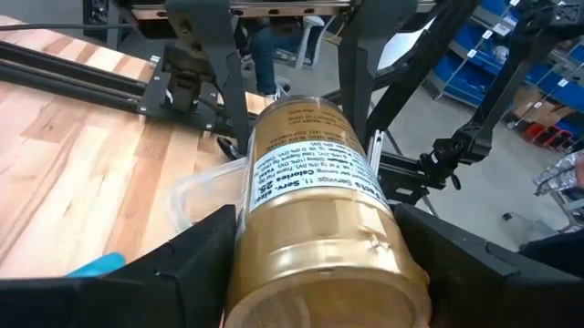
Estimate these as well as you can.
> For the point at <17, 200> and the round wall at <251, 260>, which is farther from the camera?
That's the point at <17, 200>.
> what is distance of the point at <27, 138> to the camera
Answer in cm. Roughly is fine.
It's roughly 38cm from the lens.
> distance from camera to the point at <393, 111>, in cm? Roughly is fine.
Maybe 56cm.
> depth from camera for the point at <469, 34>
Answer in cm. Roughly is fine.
It's 355cm away.
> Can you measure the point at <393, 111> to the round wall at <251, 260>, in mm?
roughly 532mm
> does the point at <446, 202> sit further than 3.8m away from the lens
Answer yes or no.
no
